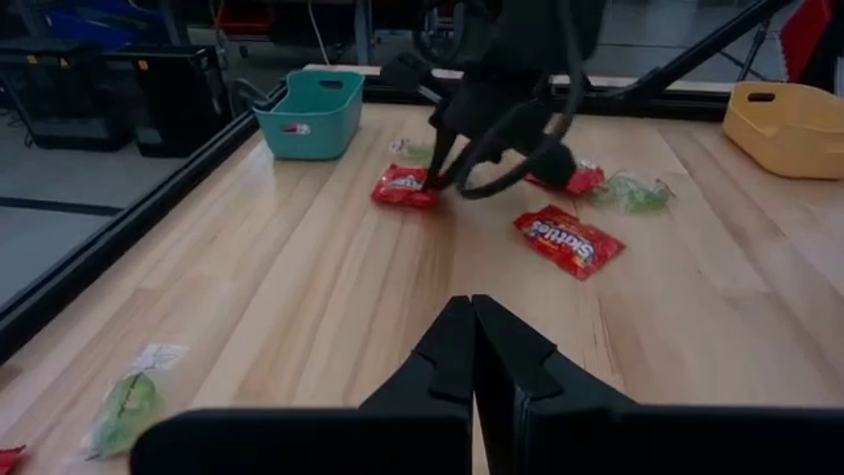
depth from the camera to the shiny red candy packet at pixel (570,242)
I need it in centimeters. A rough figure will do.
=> I'd say 36 cm.
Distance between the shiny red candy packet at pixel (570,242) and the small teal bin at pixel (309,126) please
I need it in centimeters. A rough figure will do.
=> 29 cm
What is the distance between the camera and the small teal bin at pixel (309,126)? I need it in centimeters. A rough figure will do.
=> Approximately 45 cm.
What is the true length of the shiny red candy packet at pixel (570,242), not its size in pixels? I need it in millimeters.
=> My estimate is 82 mm.
